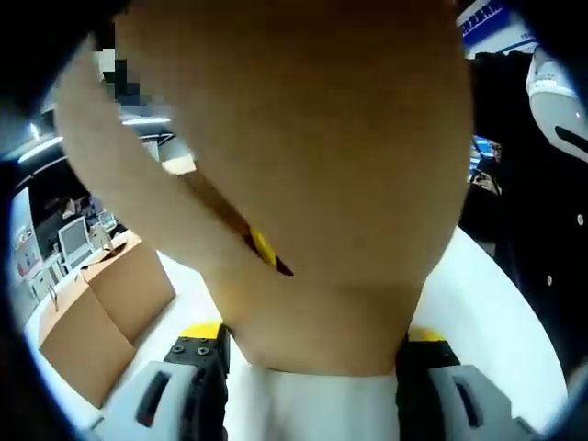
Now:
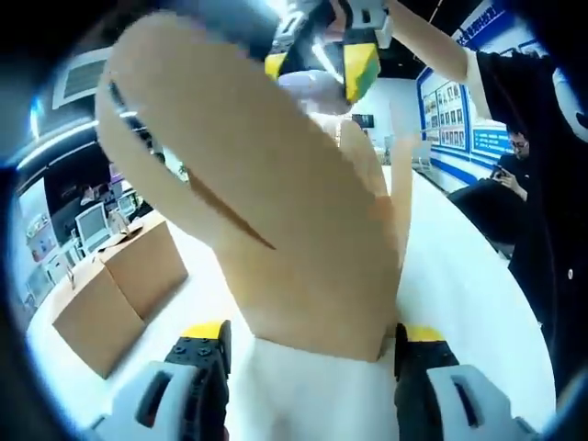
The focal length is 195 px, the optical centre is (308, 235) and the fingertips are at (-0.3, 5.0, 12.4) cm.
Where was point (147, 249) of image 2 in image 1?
[132, 267]
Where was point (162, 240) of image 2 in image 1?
[147, 257]
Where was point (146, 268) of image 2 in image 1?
[131, 288]
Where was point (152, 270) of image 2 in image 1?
[138, 290]
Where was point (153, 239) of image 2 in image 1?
[138, 256]
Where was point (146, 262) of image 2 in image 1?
[131, 281]
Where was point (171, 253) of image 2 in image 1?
[156, 271]
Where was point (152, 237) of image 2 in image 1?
[137, 254]
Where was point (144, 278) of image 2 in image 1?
[130, 299]
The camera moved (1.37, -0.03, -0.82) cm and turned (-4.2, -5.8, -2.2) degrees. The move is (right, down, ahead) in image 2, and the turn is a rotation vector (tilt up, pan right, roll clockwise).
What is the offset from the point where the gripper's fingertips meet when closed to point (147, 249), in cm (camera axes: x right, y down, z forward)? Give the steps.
In image 1: (132, 267)
Lens distortion: too large to triangulate
Depth by eye: about 16.1 cm
Right of the camera: about -17.9 cm
Down from the camera: about 1.5 cm
Offset = (right, down, depth) - fingertips = (-17.9, 1.5, 16.1) - (-0.3, 5.0, 12.4) = (-17.6, -3.5, 3.7) cm
Is that point where the fingertips would close? no
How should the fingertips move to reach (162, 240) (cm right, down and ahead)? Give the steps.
In image 1: (147, 257)
Lens distortion: too large to triangulate
Depth by eye: about 18.1 cm
Right of the camera: about -17.2 cm
Down from the camera: about 0.5 cm
Offset = (right, down, depth) - fingertips = (-17.2, 0.5, 18.1) - (-0.3, 5.0, 12.4) = (-16.9, -4.5, 5.7) cm
Is that point where the fingertips would close? no
